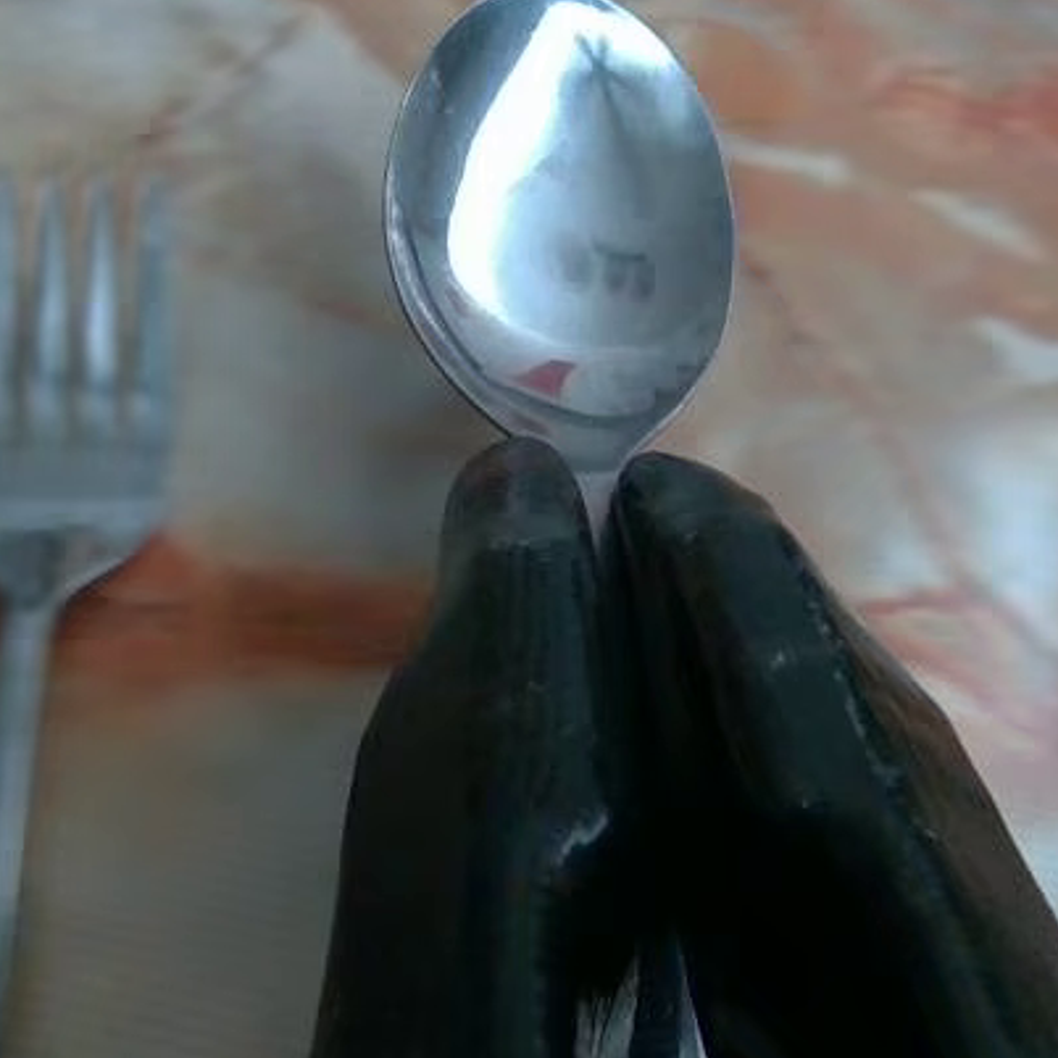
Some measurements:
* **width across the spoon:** 0.049 m.
